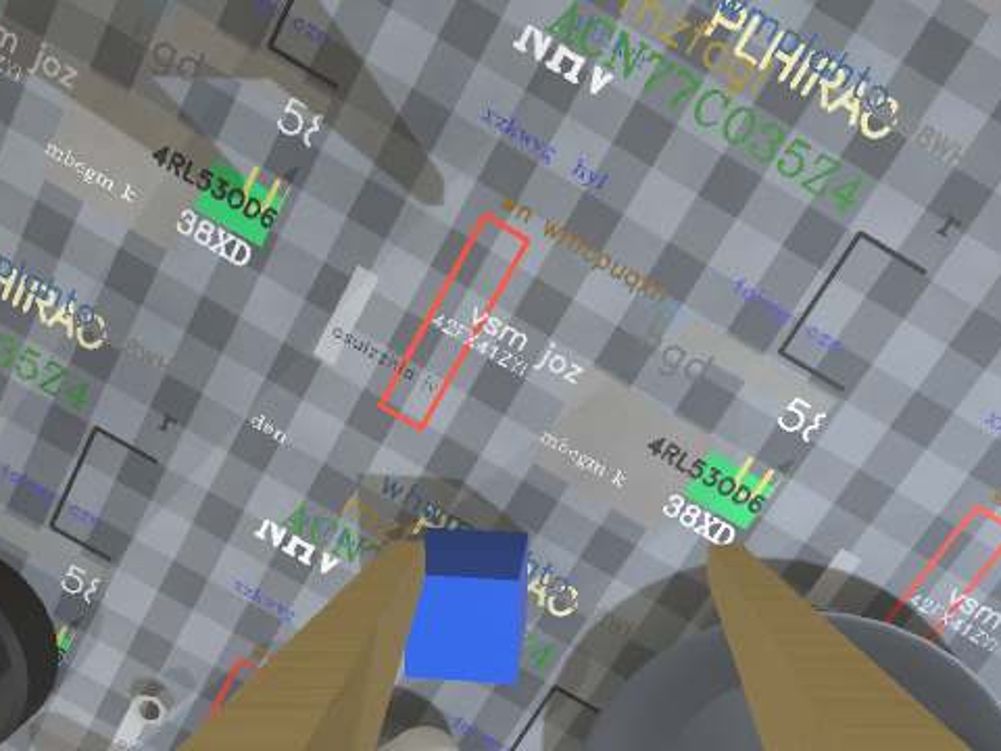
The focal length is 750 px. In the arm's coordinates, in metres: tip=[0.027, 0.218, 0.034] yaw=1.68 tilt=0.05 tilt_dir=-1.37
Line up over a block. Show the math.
Block: pixel (470, 608)
Where the gripper would land: (579, 408)
Offset right in the image ≈ -0.035 m
Offset up in the image ≈ -0.059 m
Image right, in the arm's axes = (cos(yaw), sin(yaw)) = (cos(1.68), sin(1.68)) = (-0.109, 0.994)
Image up, in the arm's axes = (-sin(yaw), cos(yaw)) = (-0.994, -0.109)
Move = offset right × image right + offset up × image up = -0.035 × (-0.109, 0.994) + (-0.059) × (-0.994, -0.109) = (0.062, -0.028) m
Target = tip + move = (0.027, 0.218) + (0.062, -0.028) = (0.089, 0.190) m
Length of the move = √(0.062² + (-0.028)²) = 0.068 m
Lined up before moving (within 0.02 m)? 0.068 ≥ 0.02, so no
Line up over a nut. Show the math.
Nut: pixel (151, 712)
Where the gripper would land: (579, 408)
Offset right in the image ≈ -0.173 m
Offset up in the image ≈ -0.131 m
Image right, in the arm's axes = (cos(yaw), sin(yaw)) = (cos(1.68), sin(1.68)) = (-0.109, 0.994)
Image up, in the arm's axes = (-sin(yaw), cos(yaw)) = (-0.994, -0.109)
Move = offset right × image right + offset up × image up = -0.173 × (-0.109, 0.994) + (-0.131) × (-0.994, -0.109) = (0.149, -0.158) m
Target = tip + move = (0.027, 0.218) + (0.149, -0.158) = (0.176, 0.060) m
Length of the move = √(0.149² + (-0.158)²) = 0.217 m
Lined up before moving (within 0.02 m)? 0.217 ≥ 0.02, so no
